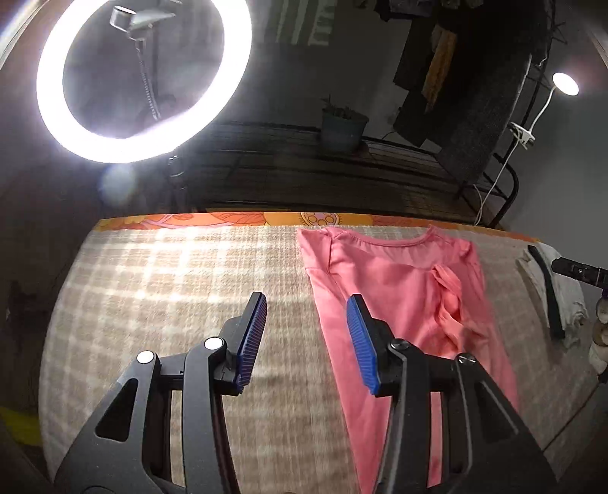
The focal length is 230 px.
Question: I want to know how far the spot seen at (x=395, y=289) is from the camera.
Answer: roughly 22.9 centimetres

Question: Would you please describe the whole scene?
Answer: A pink garment is spread on a surface covered with a beige checked cloth, with two dark gripper fingers with blue pads in the foreground. A bright ring light shines at the upper left, and a small lamp is lit at the upper right. The background is dim, with a potted plant and some hanging fabric.

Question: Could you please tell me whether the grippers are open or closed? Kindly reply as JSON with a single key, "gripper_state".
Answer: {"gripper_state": "open"}

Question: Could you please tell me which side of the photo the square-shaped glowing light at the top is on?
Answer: The left, but it's ring-shaped, not square.

